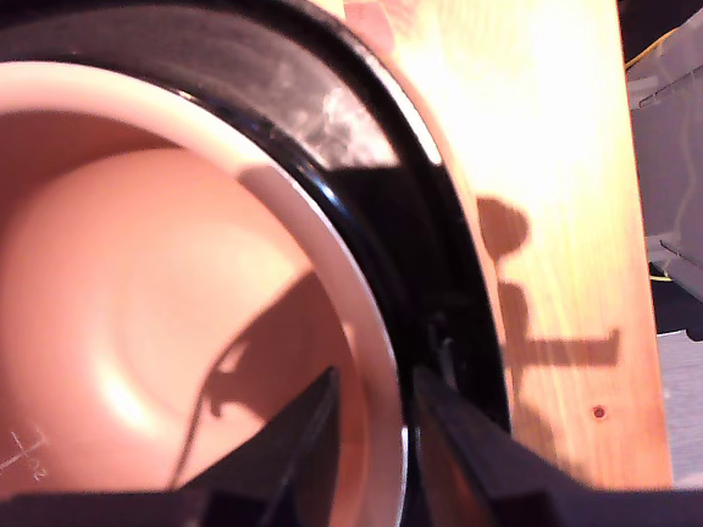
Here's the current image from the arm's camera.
At what distance from the camera does the spot at (592, 59) appear? A rough figure will do. Answer: 28 cm.
Which sits closer to the camera, the spot at (503, 256) or the spot at (284, 475), in this frame? Answer: The spot at (284, 475).
I'd like the distance from the camera to the spot at (535, 340). A rough figure will do. Answer: 31 cm.
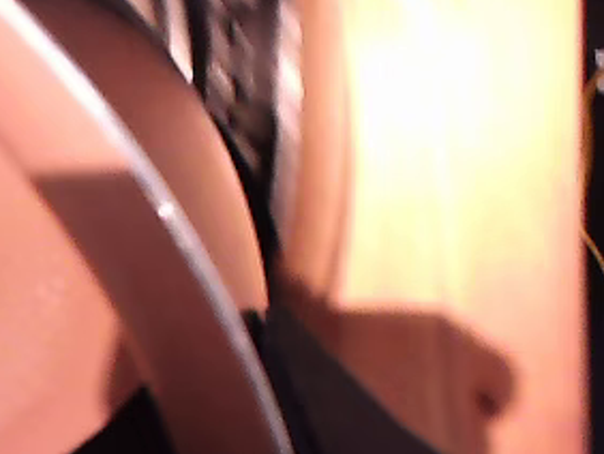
At what distance from the camera does the spot at (386, 33) appear? A rough figure will do. Answer: 37 cm.
Which sits closer to the camera, the spot at (294, 446) or the spot at (549, 46), in this frame? Answer: The spot at (294, 446).
I'd like the distance from the camera to the spot at (602, 157). A rough figure will do. Answer: 100 cm.
